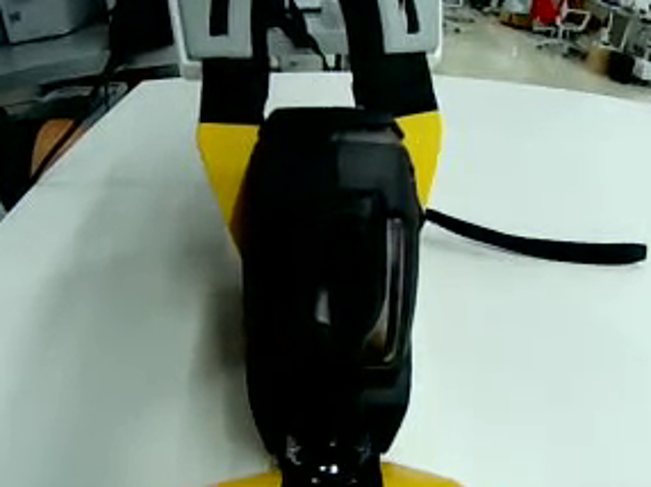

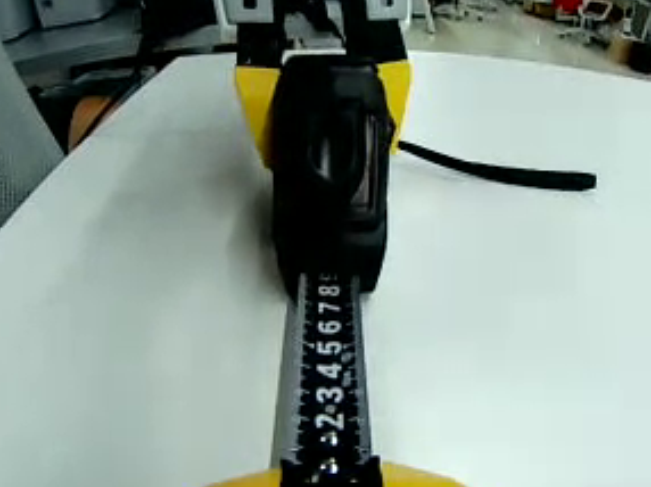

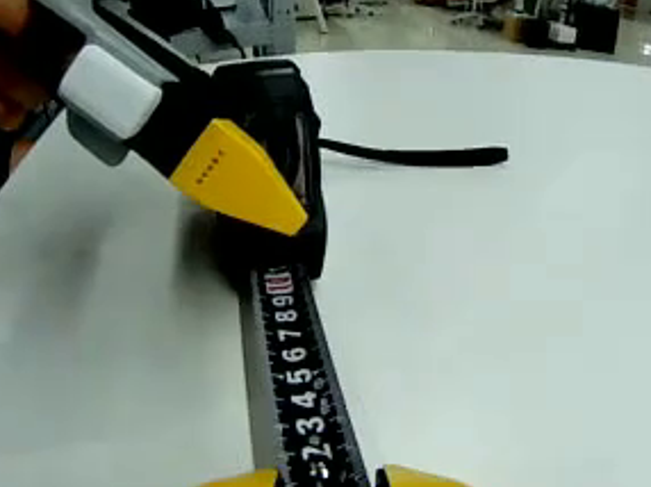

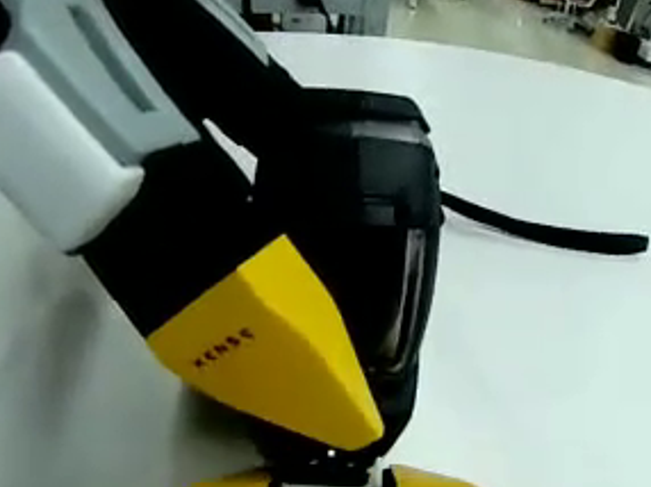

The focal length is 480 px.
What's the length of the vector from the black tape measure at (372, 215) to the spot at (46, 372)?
12.8 centimeters
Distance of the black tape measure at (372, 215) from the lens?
10.2 centimeters
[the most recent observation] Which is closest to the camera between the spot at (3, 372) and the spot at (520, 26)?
the spot at (3, 372)
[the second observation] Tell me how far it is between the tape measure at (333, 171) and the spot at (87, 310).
12.2 centimeters
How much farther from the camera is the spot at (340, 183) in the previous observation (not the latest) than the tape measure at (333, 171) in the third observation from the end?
11.7 centimeters
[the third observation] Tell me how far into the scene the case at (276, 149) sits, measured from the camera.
18.4 centimeters
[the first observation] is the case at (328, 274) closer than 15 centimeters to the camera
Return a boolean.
true
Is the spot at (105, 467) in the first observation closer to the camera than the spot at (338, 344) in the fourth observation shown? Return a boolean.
false
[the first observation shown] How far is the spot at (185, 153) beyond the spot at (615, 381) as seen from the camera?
15.6 centimeters
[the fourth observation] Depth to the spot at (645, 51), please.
349.3 centimeters
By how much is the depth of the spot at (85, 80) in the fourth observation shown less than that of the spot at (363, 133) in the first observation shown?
5.3 centimeters
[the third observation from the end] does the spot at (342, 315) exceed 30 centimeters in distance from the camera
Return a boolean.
false
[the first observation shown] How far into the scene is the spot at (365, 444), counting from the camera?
11.2 centimeters
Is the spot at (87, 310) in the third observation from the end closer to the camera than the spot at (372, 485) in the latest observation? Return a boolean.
false
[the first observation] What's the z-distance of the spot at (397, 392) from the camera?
11.7 centimeters
